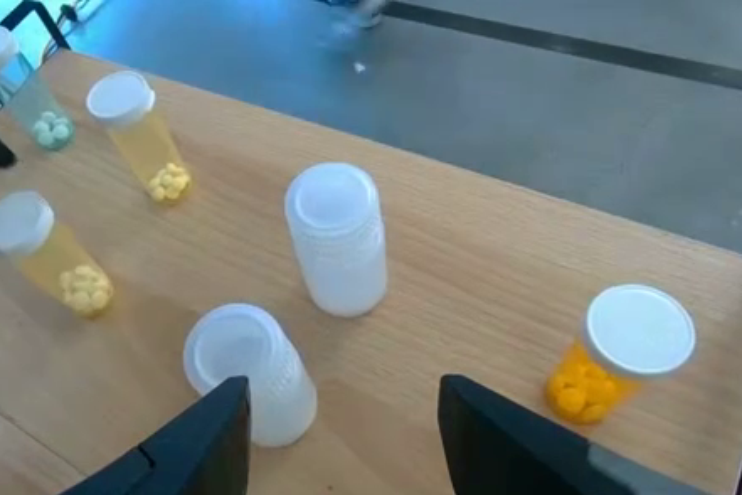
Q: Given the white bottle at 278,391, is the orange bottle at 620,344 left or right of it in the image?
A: right
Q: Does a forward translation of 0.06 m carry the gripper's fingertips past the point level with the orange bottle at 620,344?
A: Yes.
